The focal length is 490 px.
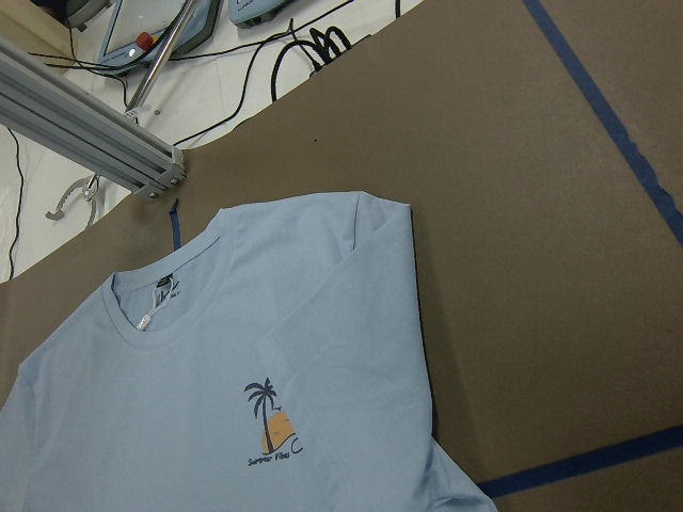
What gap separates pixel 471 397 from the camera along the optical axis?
0.32 meters

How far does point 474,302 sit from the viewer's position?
34.1 centimetres

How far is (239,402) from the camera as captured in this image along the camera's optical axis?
1.358ft

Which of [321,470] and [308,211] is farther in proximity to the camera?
[308,211]

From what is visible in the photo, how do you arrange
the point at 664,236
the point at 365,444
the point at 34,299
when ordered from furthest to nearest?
1. the point at 34,299
2. the point at 365,444
3. the point at 664,236

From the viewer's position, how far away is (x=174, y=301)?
0.50 m

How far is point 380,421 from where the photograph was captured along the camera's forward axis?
339mm

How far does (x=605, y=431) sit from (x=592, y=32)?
0.28m

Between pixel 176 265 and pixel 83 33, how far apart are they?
0.95 metres

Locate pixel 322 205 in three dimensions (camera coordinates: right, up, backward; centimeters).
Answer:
(-1.8, 4.4, -43.7)

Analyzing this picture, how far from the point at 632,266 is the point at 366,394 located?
191mm

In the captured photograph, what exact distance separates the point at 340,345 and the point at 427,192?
0.14 meters

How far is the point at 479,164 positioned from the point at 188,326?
11.95 inches

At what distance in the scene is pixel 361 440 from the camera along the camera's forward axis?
13.48 inches

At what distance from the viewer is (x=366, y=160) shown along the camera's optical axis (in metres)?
0.43

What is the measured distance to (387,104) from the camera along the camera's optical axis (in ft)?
1.45

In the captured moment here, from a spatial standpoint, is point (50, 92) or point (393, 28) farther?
point (393, 28)

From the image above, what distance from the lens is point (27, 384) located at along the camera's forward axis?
0.58 metres

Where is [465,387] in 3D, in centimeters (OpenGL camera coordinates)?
(8.1, -8.8, -32.5)

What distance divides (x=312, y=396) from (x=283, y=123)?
0.28m

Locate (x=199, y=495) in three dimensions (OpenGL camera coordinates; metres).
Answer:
(-0.117, -0.197, -0.403)

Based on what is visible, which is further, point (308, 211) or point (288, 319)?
point (308, 211)

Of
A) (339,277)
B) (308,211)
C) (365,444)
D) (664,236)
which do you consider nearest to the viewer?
(664,236)
